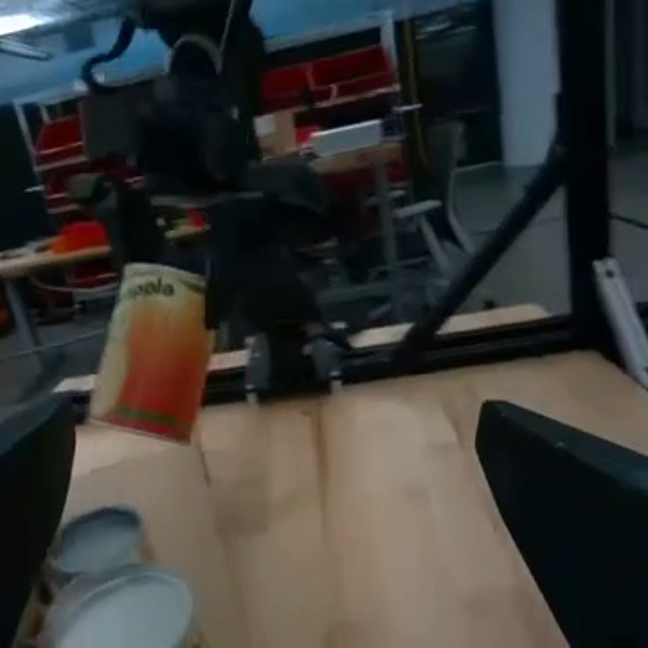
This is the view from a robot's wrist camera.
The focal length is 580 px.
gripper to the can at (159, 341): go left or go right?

left

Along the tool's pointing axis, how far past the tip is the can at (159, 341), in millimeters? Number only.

225

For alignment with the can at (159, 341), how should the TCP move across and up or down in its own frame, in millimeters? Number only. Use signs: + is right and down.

(-57, 69)

